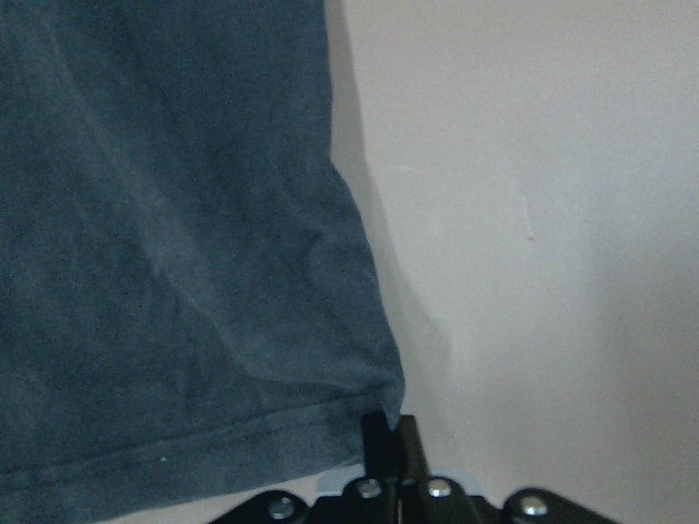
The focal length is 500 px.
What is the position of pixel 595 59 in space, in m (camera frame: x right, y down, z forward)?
(0.100, -0.082, 0.205)

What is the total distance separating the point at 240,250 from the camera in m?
0.186

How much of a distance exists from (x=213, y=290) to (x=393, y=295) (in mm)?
70

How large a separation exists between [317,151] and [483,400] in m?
0.119

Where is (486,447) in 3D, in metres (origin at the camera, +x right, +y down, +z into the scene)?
(0.055, 0.076, 0.206)

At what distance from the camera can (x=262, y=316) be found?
18.6 centimetres

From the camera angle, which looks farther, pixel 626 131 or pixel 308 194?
pixel 626 131

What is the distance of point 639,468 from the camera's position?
207 mm

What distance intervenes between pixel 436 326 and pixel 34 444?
15.9cm

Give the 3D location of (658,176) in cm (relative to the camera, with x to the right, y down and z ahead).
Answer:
(12.6, -3.4, 20.7)

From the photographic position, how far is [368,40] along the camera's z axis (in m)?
0.199

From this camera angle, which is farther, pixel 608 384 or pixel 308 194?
pixel 608 384

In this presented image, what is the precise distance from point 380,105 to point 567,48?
0.080m

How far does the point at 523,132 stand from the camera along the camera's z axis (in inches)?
8.07

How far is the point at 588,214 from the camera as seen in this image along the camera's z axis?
20.6cm

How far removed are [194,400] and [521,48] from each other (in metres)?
0.189

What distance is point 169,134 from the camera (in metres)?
0.184

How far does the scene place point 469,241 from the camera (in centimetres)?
20.5

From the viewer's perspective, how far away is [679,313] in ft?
0.677

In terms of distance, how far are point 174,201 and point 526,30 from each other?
0.154 meters

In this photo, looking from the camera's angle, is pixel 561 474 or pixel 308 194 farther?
pixel 561 474
